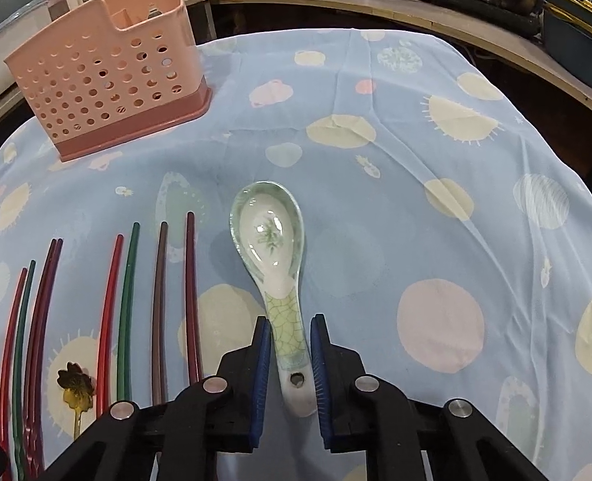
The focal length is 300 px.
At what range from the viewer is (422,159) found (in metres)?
0.193

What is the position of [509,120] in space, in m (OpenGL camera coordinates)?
(0.194, 0.111, -0.213)

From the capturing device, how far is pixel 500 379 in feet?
0.362

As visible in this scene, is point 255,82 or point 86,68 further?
point 255,82

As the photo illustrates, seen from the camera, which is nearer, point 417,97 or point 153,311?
point 153,311

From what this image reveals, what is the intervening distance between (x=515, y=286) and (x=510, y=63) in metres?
0.464

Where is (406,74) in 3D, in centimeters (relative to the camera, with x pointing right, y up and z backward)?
(11.5, 17.4, -26.9)

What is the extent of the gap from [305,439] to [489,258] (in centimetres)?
13.3

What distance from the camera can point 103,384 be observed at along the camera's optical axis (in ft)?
0.411

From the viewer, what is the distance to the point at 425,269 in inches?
5.86

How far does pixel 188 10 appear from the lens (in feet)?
2.059

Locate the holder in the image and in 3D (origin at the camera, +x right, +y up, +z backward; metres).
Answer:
[112,82], at (-0.162, 0.142, -0.209)

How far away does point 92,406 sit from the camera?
0.120 metres

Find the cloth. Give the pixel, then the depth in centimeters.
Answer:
[437,225], 16.2 centimeters

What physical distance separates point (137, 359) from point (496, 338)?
18.3 cm

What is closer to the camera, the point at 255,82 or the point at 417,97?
the point at 417,97

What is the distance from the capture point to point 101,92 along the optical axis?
0.696ft

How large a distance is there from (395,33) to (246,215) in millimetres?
325

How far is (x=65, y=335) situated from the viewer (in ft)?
0.472

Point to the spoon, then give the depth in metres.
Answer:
[273,256], 0.155 metres
